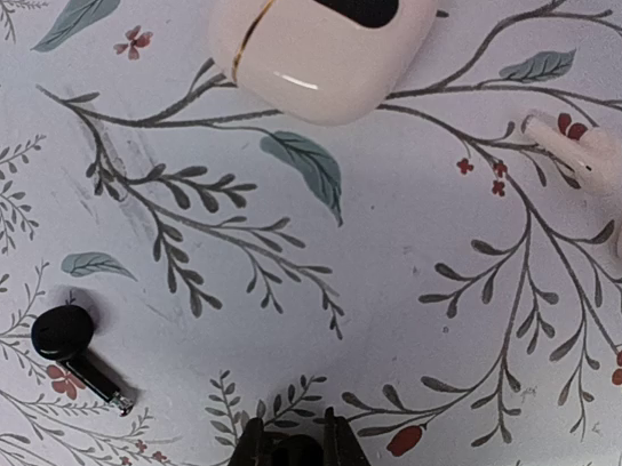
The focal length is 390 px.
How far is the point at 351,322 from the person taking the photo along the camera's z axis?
0.308 ft

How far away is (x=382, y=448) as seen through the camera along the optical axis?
0.311 feet

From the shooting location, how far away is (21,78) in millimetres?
94

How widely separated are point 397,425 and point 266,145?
81 millimetres

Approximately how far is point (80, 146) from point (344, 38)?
77mm

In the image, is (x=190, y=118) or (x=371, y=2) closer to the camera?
(x=371, y=2)

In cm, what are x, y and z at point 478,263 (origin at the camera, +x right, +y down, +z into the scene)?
(4.2, 0.8, 9.2)

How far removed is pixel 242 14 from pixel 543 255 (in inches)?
3.69

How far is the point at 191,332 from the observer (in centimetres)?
9.5

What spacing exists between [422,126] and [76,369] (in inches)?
4.49

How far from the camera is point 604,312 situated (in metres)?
0.092

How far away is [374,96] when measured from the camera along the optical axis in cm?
7.8

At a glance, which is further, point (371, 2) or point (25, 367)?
point (25, 367)

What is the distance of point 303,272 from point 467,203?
0.145 feet

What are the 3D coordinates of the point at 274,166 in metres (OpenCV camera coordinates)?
(-0.009, -0.016, 0.093)

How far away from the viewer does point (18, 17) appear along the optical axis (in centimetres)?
9.4

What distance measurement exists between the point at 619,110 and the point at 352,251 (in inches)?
3.71

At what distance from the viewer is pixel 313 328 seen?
94 millimetres

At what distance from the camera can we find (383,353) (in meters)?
0.094

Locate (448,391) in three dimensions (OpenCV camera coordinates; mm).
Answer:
(37, 42, 94)
